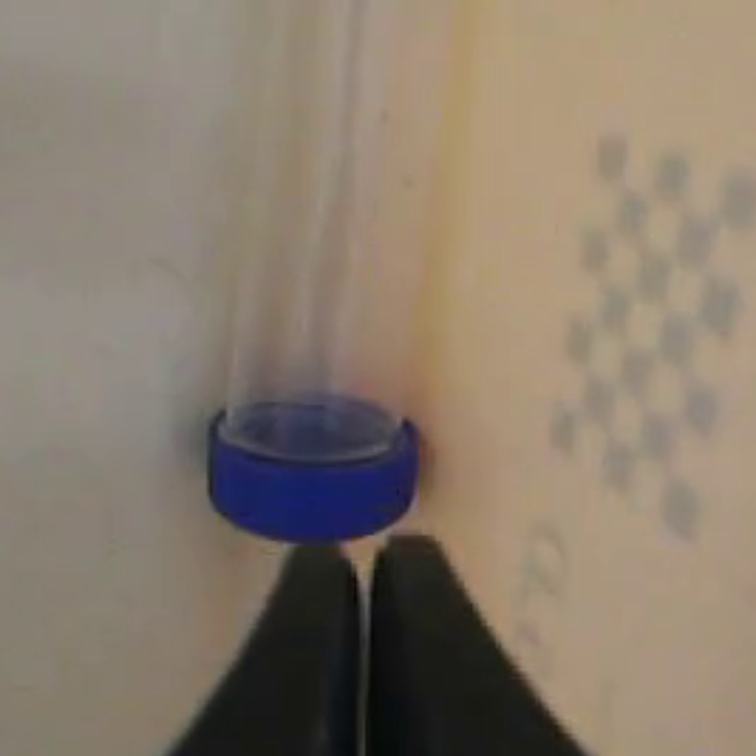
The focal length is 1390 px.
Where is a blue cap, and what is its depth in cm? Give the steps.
Location: (276, 499)
Edges: (211, 476), (417, 486)
Apparent size = sqrt((417 - 211)^2 + (486 - 476)^2) = 206 px
Physical size ≈ 3.4 cm
Depth = focal length * physical size / apparent size = 1390 * 3.4 / 206 = 22.9 cm
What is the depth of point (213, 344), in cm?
23.3
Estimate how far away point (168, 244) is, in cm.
22.5
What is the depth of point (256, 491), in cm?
22.2
